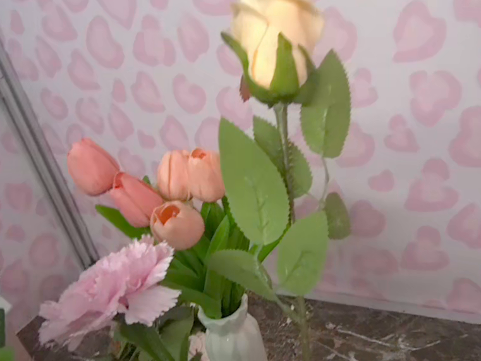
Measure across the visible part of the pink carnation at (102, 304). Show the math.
Physical size ≈ 6.9 cm
Edge pixels: (39, 339), (167, 269)
Size in pixels = √((167 − 39)² + (339 − 269)²) = 146 px
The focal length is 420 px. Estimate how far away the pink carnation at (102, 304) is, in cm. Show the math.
Distance from the camera = focal length × physical size ÷ size in pixels = 420 × 6.9 ÷ 146 = 19.8 cm
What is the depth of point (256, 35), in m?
0.223
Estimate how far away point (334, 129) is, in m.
0.254
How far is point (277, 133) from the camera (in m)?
0.241
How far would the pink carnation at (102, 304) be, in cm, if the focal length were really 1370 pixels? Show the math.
Distance from the camera = focal length × physical size ÷ size in pixels = 1370 × 6.9 ÷ 146 = 64.7 cm
